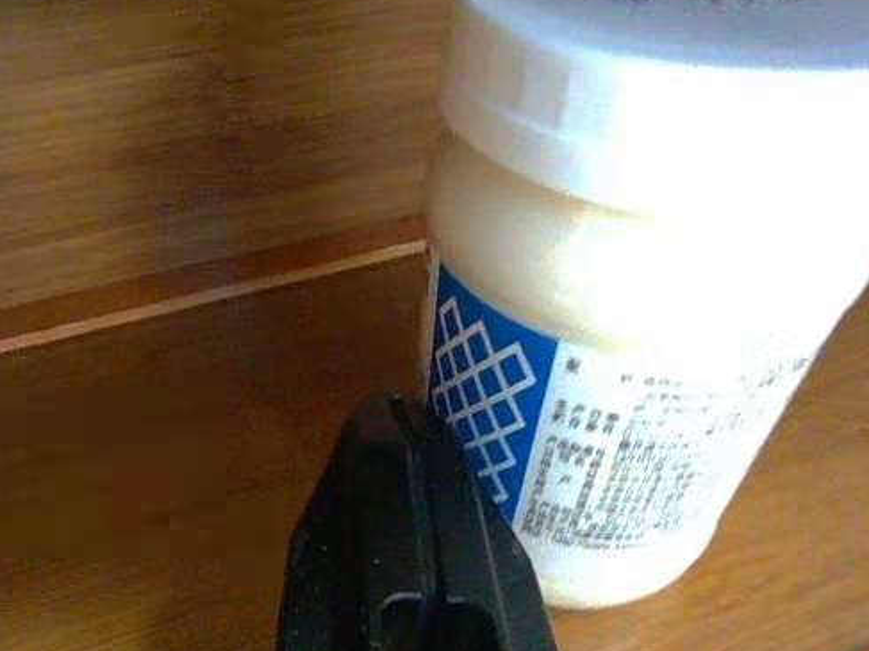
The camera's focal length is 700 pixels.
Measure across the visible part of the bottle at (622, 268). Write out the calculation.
True span ≈ 5.2 cm
Edges: (428, 261), (868, 279)
Span in the image = sqrt((868 - 428)^2 + (279 - 261)^2) = 440 px
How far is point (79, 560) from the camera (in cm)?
13.7
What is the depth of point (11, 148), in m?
0.162
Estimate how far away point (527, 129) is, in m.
0.070
